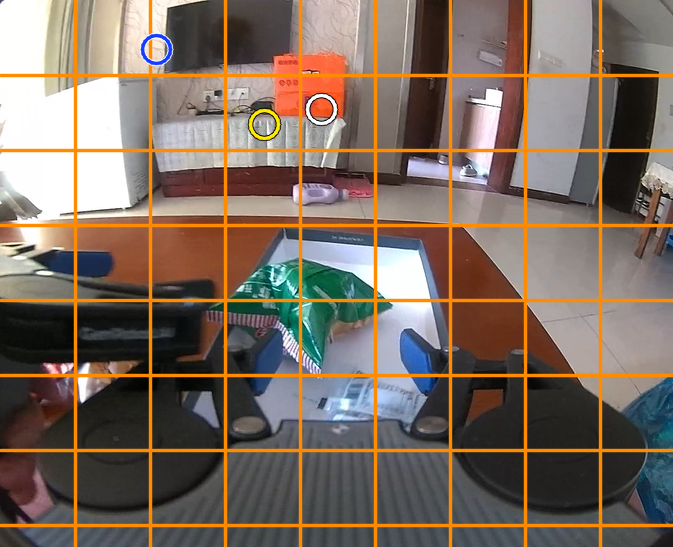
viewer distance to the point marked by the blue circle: 1.64 m
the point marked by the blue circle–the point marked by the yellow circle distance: 1.27 m
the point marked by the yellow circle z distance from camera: 1.67 m
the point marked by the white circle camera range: 1.66 m
